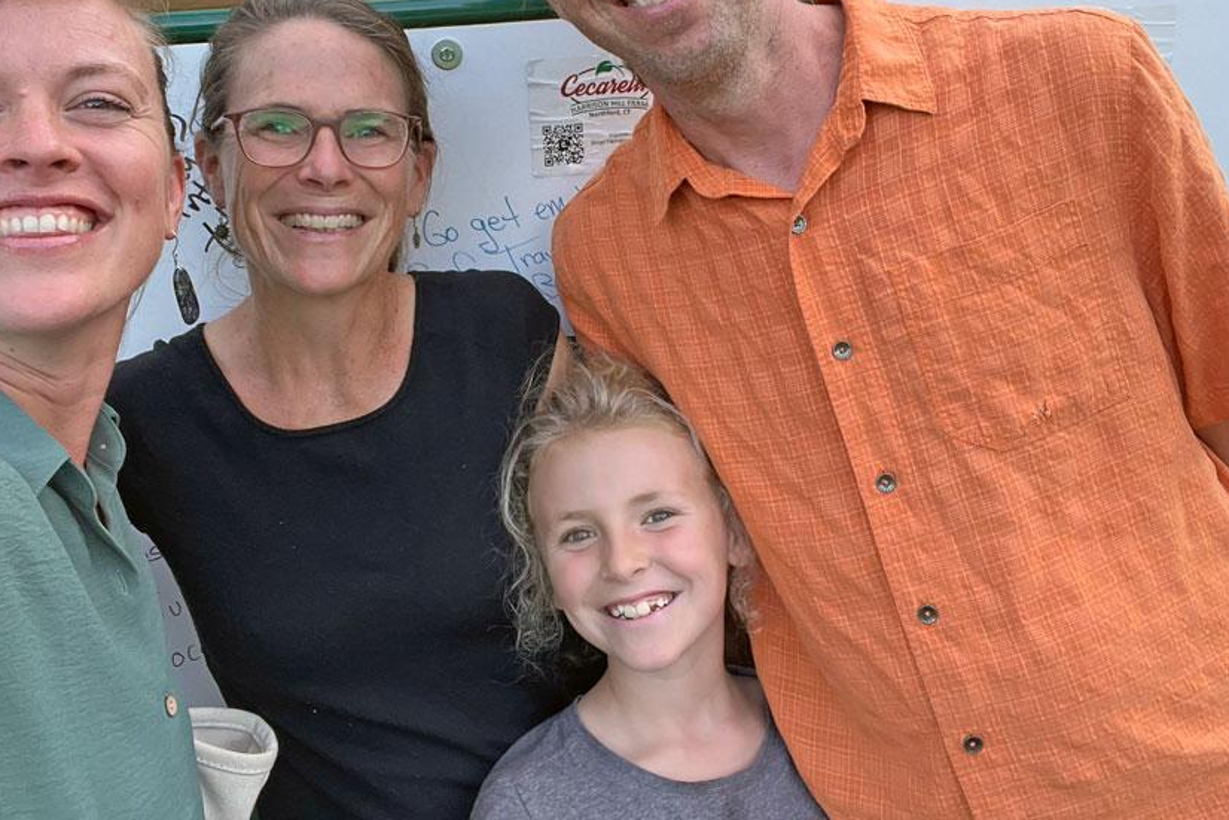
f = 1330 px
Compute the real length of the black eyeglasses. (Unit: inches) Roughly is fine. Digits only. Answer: 5
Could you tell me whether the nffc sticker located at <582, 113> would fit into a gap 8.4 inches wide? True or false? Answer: True.
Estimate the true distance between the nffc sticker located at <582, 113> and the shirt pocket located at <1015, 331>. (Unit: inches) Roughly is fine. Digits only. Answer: 16
